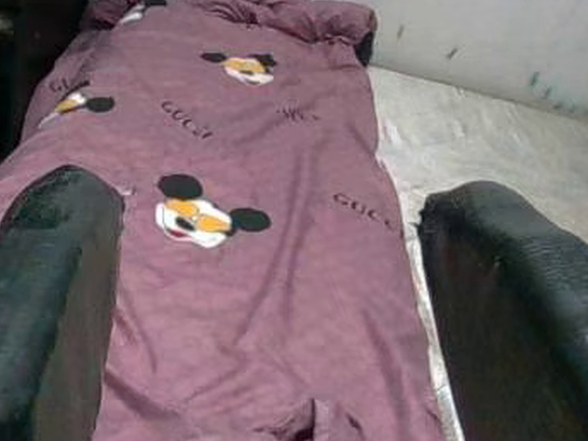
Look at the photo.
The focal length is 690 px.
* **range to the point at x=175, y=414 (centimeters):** 51
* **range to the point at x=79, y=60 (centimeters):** 122
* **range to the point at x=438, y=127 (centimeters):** 126
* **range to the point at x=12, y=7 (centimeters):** 108
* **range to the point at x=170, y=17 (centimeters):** 123
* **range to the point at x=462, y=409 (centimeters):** 9
